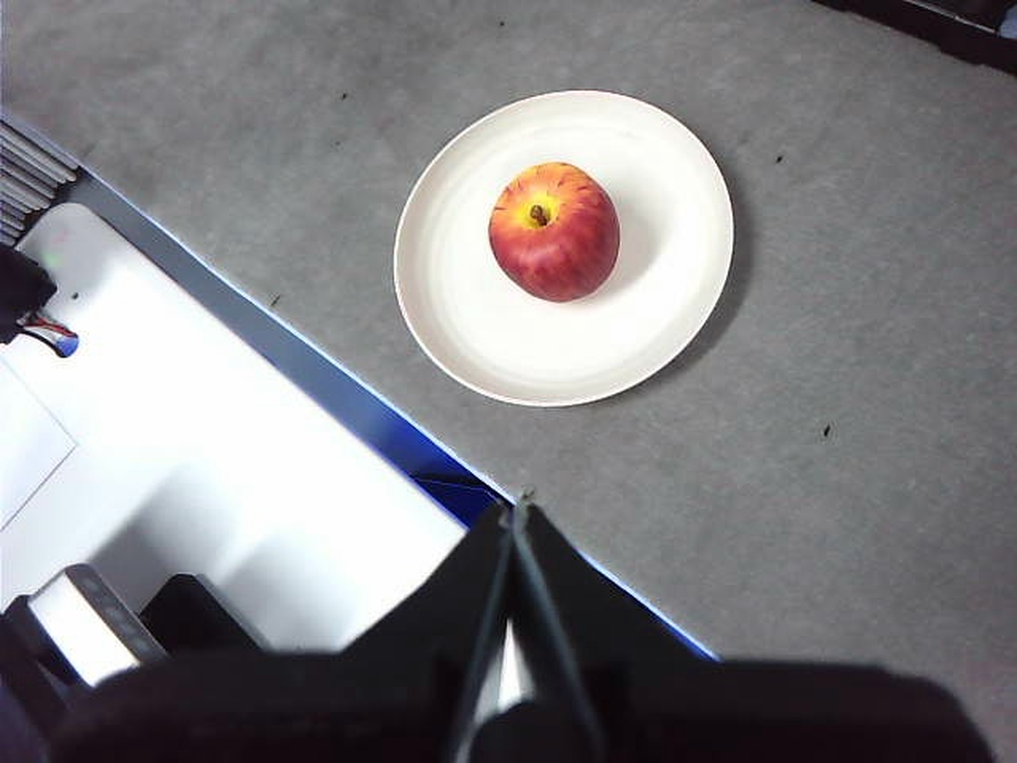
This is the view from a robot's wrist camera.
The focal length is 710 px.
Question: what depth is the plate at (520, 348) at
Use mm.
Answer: Seen from the camera, the plate at (520, 348) lies at a depth of 418 mm.

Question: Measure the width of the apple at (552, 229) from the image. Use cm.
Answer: The apple at (552, 229) is roughly 7.2 cm across.

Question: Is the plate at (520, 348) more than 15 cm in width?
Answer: yes

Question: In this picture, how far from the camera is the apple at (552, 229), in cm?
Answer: The apple at (552, 229) lies at roughly 37.0 cm from the camera.

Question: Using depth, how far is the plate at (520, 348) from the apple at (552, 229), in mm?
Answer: A string stretched from the plate at (520, 348) to the apple at (552, 229) would measure 78 mm.

